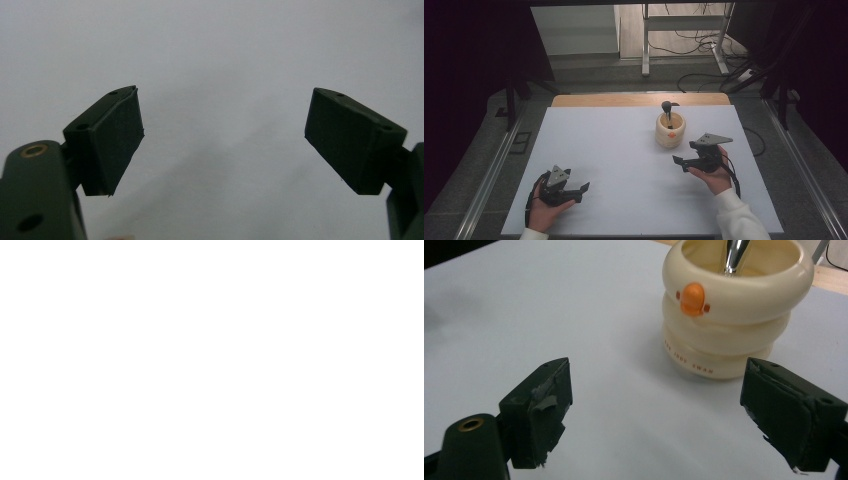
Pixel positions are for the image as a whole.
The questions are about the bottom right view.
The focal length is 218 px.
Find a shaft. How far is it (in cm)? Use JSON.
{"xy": [735, 255], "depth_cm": 17.6}
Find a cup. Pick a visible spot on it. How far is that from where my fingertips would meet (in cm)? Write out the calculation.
Where the fingertips would meet: pixel (652, 372), depth: about 11.2 cm
Cup: pixel (730, 315), depth: about 13.8 cm
Ahead = object depth - fingertip depth = 13.8 - 11.2 = 2.6 cm
Right of the fingertips: about 5.2 cm
Down from the fingertips: about -3.5 cm
Total distance = sqrt(ahead^2 + right^2 + down^2) = sqrt(2.6^2 + 5.2^2 + (-3.5)^2) = 6.8 cm
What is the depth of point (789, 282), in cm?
12.9
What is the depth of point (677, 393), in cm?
19.7
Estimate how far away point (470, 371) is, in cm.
23.8
